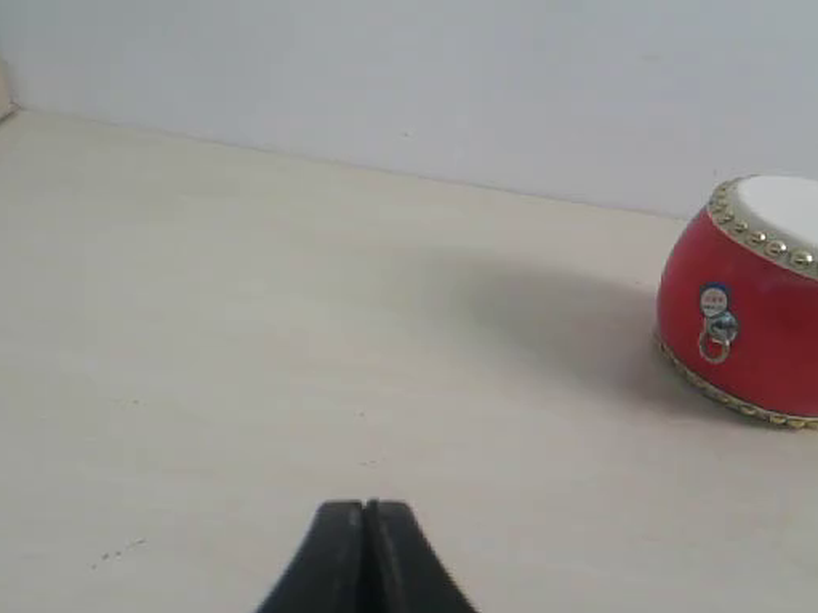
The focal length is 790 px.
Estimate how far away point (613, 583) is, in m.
0.34
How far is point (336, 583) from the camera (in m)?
0.09
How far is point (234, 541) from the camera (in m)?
0.33
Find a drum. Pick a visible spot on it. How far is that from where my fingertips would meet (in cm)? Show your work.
Where the fingertips would meet: at (374, 558), depth ≈ 12.0 cm
Drum: at (778, 304), depth ≈ 40.3 cm
Ahead = object depth - fingertip depth = 40.3 - 12.0 = 28.3 cm
Right of the fingertips ≈ 20.9 cm
Down from the fingertips ≈ -5.4 cm
Distance = sqrt(ahead^2 + right^2 + down^2) = sqrt(28.3^2 + 20.9^2 + (-5.4)^2) = 35.6 cm
